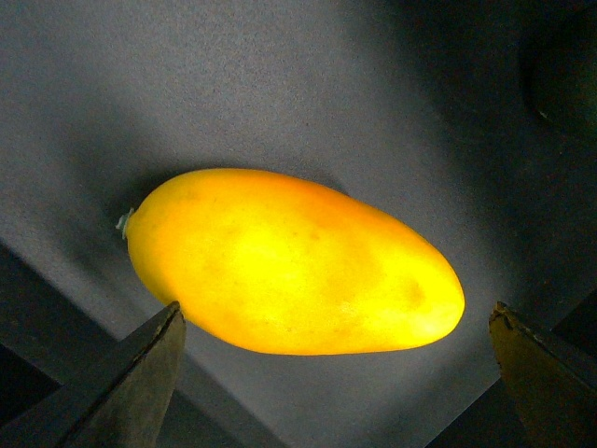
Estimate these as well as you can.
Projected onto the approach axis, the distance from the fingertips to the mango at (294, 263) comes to 8 mm.
